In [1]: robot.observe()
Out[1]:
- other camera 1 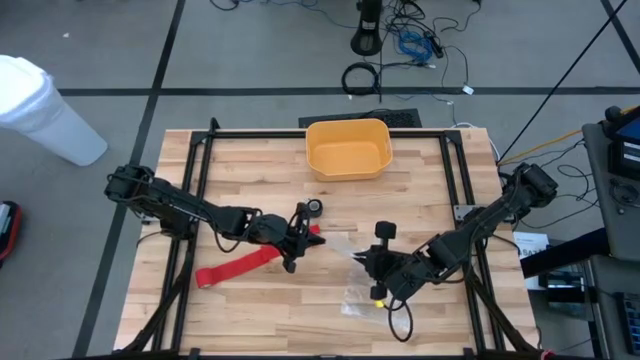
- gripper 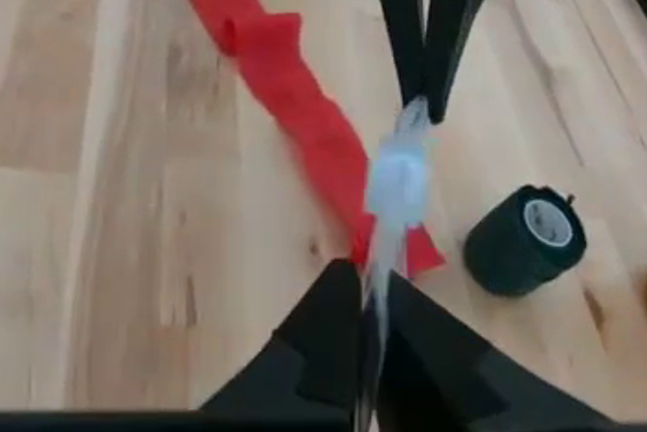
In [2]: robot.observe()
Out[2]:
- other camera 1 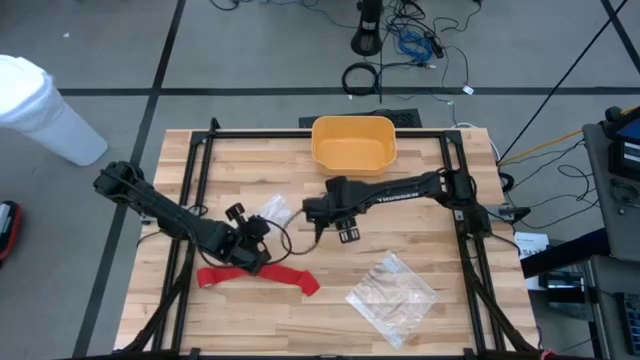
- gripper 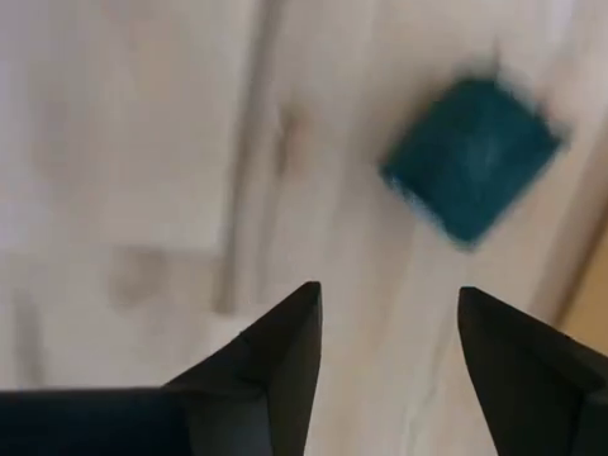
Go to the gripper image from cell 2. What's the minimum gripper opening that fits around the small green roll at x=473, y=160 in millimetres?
Approximately 55 millimetres

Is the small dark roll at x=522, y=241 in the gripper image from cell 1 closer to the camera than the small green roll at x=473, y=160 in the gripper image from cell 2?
No

